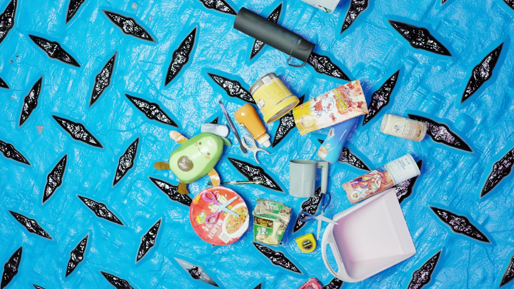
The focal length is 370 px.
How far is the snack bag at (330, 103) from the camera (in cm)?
106.7
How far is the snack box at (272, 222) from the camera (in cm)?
114.3
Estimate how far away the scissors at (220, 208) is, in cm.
114.0
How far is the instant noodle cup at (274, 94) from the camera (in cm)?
109.2
